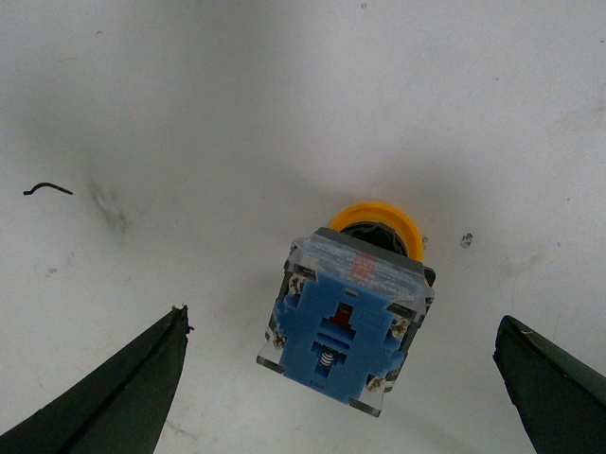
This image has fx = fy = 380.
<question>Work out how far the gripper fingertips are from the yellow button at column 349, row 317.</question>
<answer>The yellow button at column 349, row 317 is 0.014 m away.</answer>
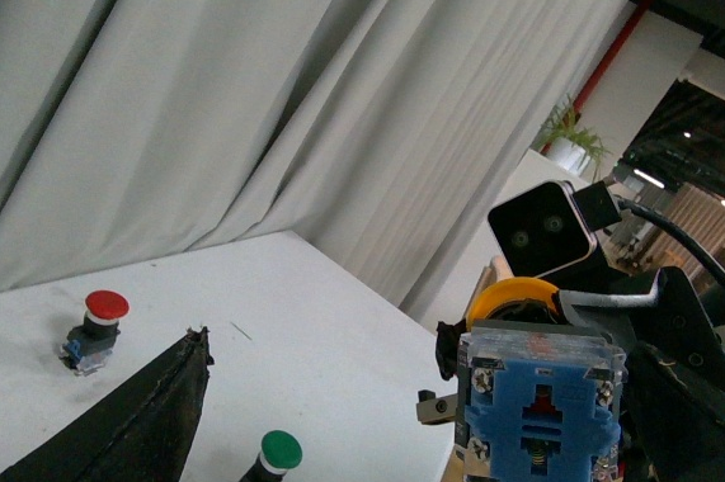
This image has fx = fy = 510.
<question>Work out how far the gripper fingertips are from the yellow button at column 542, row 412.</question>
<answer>The yellow button at column 542, row 412 is 0.031 m away.</answer>
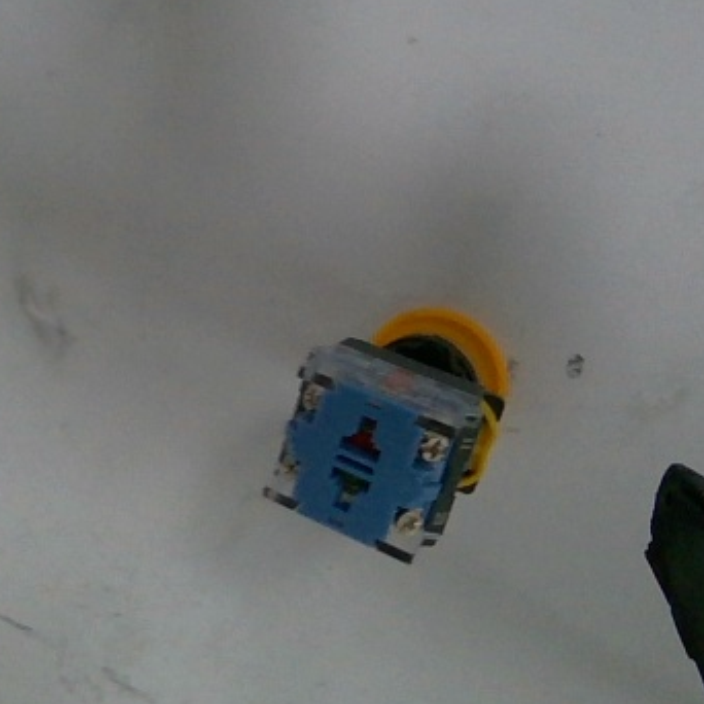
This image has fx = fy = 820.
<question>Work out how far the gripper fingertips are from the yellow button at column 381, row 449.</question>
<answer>The yellow button at column 381, row 449 is 0.059 m away.</answer>
